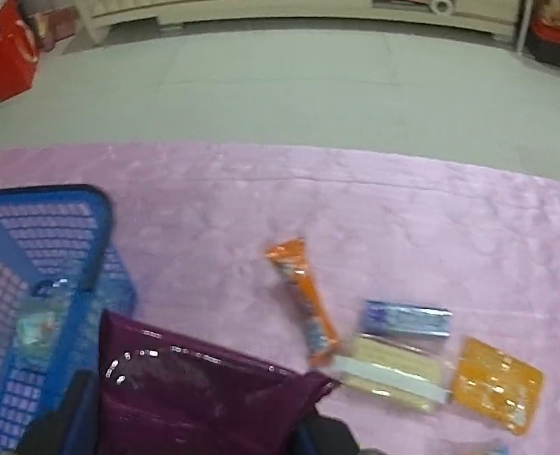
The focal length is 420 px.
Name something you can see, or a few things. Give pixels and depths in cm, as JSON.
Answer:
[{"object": "shiny purple packet", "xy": [200, 424], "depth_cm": 9.5}, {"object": "blue packet", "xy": [408, 318], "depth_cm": 34.1}, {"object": "orange tray pack", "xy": [496, 387], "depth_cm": 31.3}, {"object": "white wafer pack", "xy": [391, 376], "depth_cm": 32.5}, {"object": "orange bar", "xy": [302, 301], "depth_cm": 35.1}, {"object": "basket", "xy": [22, 247], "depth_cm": 36.2}]

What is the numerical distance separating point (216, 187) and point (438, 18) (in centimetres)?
134.6

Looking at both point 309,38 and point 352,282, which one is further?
point 309,38

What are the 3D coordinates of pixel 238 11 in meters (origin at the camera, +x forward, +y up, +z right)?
(1.431, 0.817, -0.117)

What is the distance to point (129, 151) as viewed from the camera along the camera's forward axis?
0.504 metres

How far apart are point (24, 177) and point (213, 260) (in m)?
0.322

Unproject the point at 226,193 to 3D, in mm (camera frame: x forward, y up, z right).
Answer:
(451, 37, -57)

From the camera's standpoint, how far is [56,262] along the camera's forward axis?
1.238 feet

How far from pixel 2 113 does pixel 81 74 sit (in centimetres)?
36.9

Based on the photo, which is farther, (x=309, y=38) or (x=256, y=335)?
(x=309, y=38)

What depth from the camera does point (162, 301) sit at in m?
0.382

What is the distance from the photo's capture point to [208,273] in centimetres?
39.8

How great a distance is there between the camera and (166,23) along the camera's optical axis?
1484 millimetres

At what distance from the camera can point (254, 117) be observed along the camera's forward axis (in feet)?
3.849

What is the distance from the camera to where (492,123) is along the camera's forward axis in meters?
1.125

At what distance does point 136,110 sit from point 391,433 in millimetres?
1215

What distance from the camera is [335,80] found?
124.5 cm

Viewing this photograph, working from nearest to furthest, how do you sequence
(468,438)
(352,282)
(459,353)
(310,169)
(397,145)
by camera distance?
(468,438) → (459,353) → (352,282) → (310,169) → (397,145)
